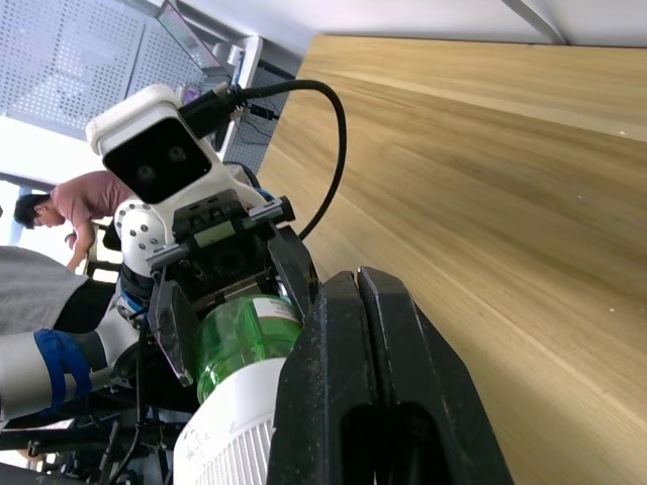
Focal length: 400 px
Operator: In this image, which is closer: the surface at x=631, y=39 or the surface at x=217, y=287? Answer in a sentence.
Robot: That would be the surface at x=217, y=287.
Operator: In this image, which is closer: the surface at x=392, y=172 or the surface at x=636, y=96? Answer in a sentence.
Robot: That would be the surface at x=636, y=96.
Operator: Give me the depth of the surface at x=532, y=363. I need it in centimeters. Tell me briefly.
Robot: Roughly 25.4 cm.
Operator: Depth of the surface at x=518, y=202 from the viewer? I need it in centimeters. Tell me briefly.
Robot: Looks like 28.7 cm.
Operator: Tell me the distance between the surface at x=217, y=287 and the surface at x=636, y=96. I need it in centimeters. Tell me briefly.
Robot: Roughly 27.7 cm in a straight line.
